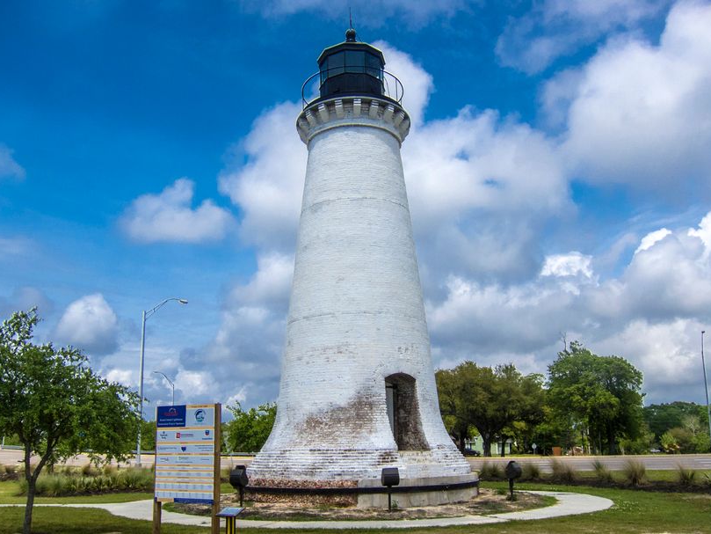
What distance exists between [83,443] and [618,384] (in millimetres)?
46956

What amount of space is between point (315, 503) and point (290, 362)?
175 inches

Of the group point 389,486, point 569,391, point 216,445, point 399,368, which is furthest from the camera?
point 569,391

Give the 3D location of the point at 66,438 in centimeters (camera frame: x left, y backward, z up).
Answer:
(577, -1276, -342)

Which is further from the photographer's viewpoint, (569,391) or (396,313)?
(569,391)

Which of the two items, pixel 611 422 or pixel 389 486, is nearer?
pixel 389 486

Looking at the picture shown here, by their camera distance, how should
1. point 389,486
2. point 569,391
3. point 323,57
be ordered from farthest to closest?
point 569,391, point 323,57, point 389,486

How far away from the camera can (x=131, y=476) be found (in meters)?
25.0

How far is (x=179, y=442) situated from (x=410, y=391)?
29.3 feet

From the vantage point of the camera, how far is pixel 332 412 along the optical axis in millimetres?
17387

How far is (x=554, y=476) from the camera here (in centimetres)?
2545

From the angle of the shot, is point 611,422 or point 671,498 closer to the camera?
point 671,498

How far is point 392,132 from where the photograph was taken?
20.9 m

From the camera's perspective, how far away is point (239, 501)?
16.8 meters

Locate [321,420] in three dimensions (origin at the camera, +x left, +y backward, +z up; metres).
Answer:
(0.94, -17.41, -4.19)

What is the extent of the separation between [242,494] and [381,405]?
4.34 meters

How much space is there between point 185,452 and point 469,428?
49710 mm

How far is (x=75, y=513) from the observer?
16.5 metres

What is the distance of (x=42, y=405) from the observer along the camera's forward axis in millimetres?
12049

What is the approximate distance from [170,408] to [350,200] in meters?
9.91

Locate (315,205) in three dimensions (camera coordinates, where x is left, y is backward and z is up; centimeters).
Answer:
(127, -2000, 194)

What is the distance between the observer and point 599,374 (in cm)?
5084

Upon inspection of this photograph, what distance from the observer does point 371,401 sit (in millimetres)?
17418
